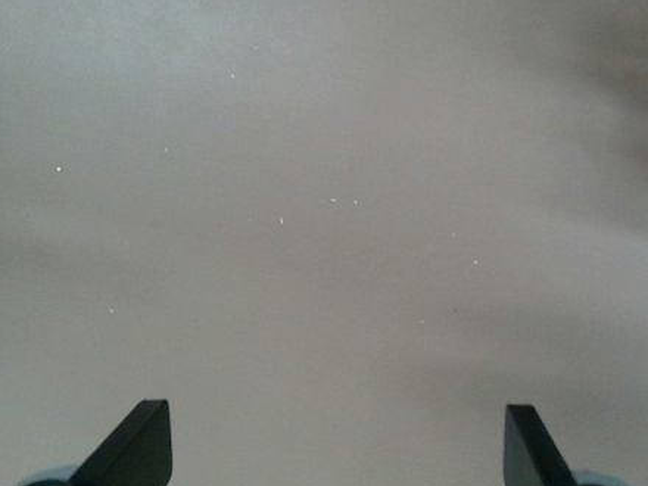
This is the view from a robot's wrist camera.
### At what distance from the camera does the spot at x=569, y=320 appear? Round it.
Approximately 22 in

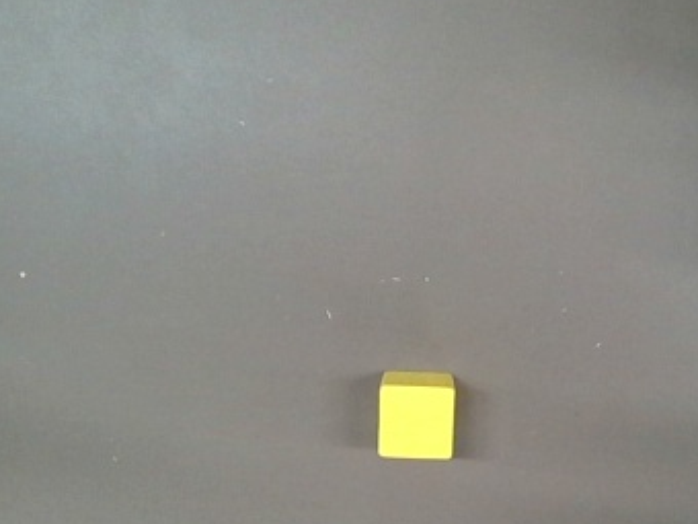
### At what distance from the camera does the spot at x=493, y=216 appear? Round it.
Approximately 22 in

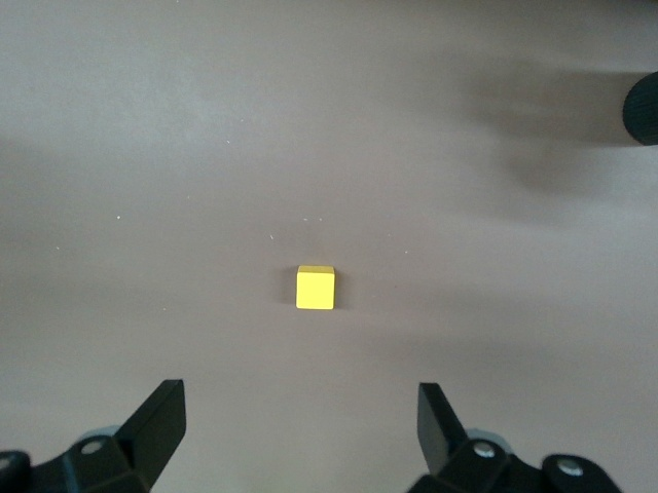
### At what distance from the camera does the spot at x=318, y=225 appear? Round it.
Approximately 22 in

